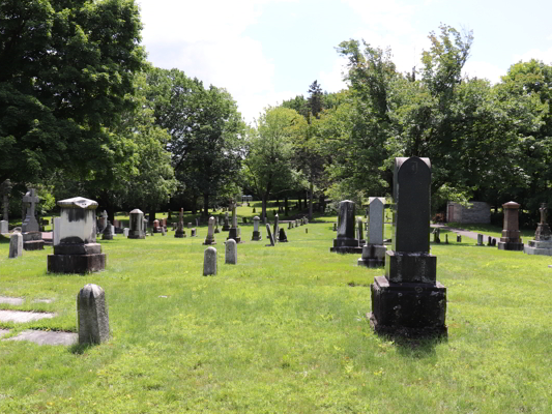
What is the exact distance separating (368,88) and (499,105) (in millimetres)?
9307

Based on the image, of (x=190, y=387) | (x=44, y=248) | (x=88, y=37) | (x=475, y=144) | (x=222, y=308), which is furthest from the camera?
(x=475, y=144)

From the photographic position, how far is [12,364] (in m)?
4.69

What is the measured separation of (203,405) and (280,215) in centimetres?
5587

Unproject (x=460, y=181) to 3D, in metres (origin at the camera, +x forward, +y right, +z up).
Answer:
(23.75, 11.20, 1.54)

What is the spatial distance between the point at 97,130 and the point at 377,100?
19.7 metres

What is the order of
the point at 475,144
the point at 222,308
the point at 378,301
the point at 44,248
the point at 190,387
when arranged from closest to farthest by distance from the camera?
the point at 190,387 < the point at 378,301 < the point at 222,308 < the point at 44,248 < the point at 475,144

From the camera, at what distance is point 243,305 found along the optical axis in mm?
7210

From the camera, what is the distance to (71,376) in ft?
14.5

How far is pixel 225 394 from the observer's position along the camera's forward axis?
4037 millimetres

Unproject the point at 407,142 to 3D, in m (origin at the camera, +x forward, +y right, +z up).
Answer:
(24.36, 8.18, 4.02)

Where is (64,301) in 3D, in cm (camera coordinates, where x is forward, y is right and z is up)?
(746, -396, -178)

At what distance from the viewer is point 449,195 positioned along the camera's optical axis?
1036 inches

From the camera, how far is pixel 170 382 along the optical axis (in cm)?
430

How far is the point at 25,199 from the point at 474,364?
21206mm

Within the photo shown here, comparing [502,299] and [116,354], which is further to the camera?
[502,299]

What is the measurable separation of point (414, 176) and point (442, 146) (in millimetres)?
21261

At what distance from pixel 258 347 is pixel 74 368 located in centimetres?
220

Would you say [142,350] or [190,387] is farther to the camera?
[142,350]

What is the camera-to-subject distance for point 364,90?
30.0 metres

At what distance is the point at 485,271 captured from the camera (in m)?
11.9

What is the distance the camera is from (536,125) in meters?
25.6

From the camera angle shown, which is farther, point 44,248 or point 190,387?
point 44,248
